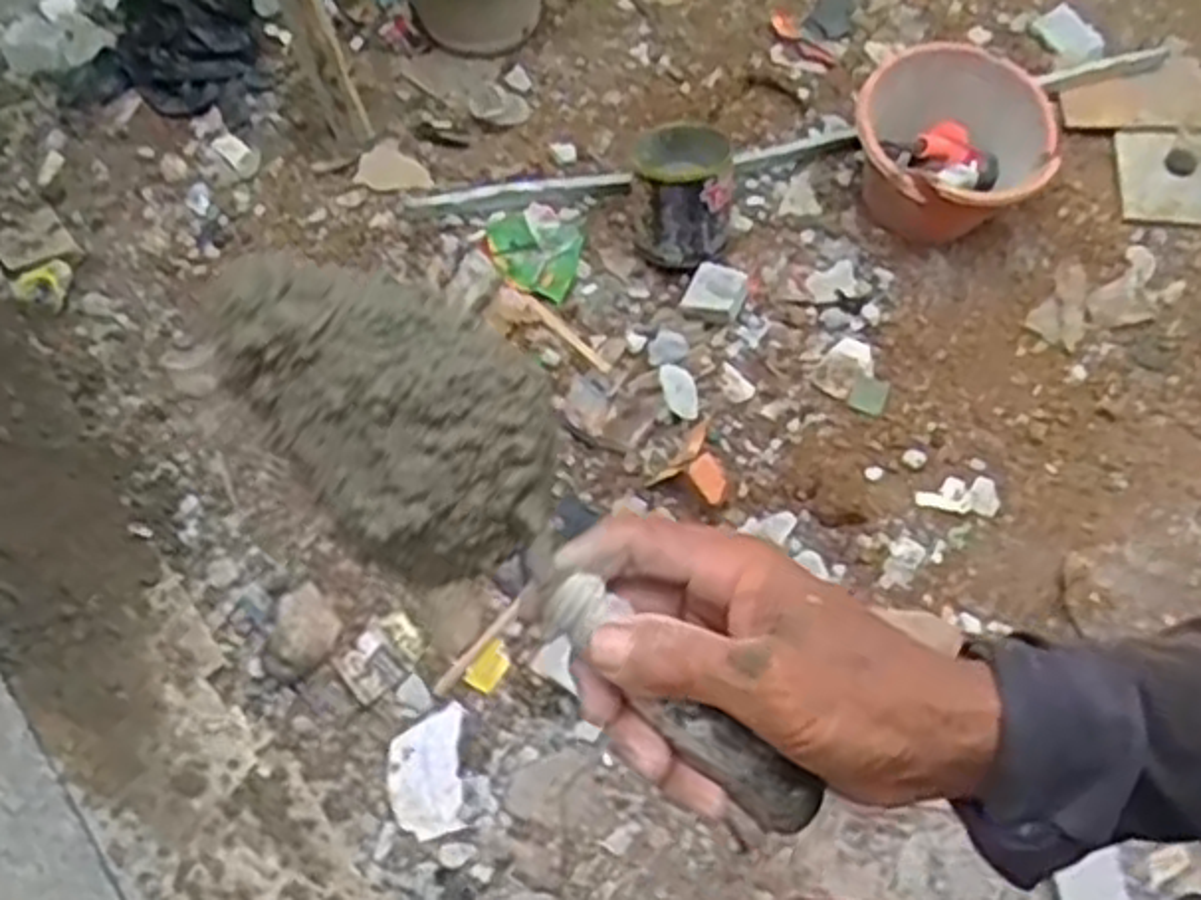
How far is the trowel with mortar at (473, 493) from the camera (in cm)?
43.4
